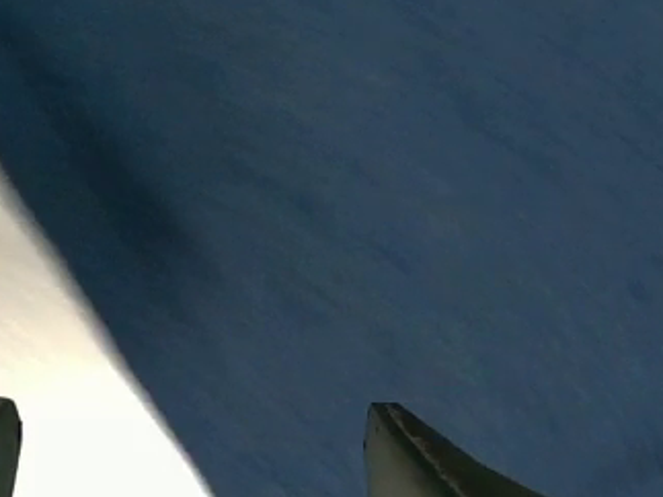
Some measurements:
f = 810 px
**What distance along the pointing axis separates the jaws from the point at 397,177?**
0.077 metres

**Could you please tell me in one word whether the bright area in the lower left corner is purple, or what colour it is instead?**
White

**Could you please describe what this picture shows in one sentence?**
A blurry close-up shows a dark blue, fabric-like surface filling most of the view, with a bright whitish area at the lower left and dark gripper parts along the bottom edge.

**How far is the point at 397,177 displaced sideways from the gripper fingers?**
Right 0.051 metres

